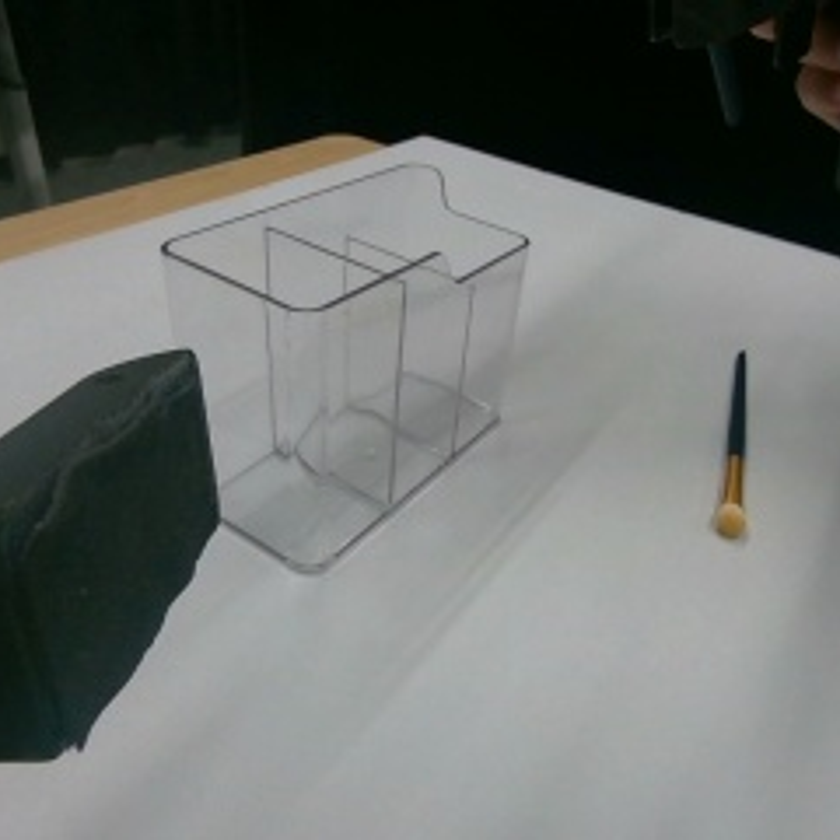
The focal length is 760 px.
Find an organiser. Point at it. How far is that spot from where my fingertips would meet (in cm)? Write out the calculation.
Where the fingertips would meet: at (534, 387), depth ~ 10.8 cm
Organiser: at (341, 351), depth ~ 21.8 cm
Ahead = object depth - fingertip depth = 21.8 - 10.8 = 11.0 cm
Right of the fingertips ~ -5.1 cm
Down from the fingertips ~ -1.5 cm
Straight-line distance = sqrt(ahead**2 + right**2 + down**2) = sqrt(11.0**2 + (-5.1)**2 + (-1.5)**2) = 12.2 cm
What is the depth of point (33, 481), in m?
0.058
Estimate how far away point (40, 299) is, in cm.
38.2
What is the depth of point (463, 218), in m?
0.312
